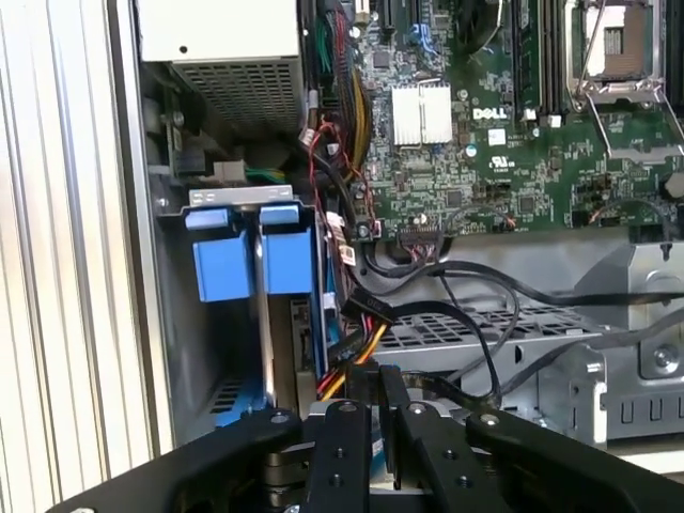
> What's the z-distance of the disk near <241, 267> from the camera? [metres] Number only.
0.184
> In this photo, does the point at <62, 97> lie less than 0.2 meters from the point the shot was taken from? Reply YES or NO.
NO
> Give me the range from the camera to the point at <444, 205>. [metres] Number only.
0.326
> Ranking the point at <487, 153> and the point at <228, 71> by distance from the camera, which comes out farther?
point at <487, 153>
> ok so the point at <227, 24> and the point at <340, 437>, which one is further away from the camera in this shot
point at <227, 24>
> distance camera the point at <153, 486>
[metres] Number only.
0.083
